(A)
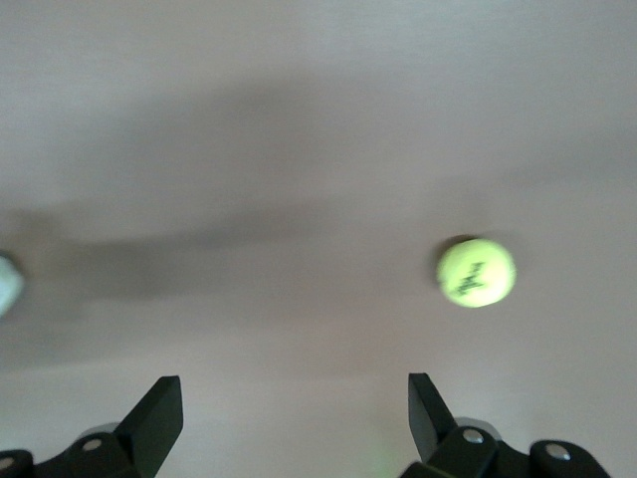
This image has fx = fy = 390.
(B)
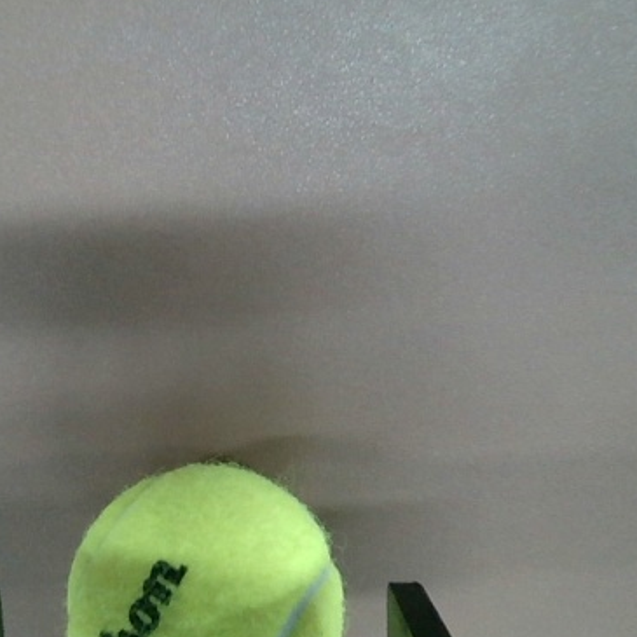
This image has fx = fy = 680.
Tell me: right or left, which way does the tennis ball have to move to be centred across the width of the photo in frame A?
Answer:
left
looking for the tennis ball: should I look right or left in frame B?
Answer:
left
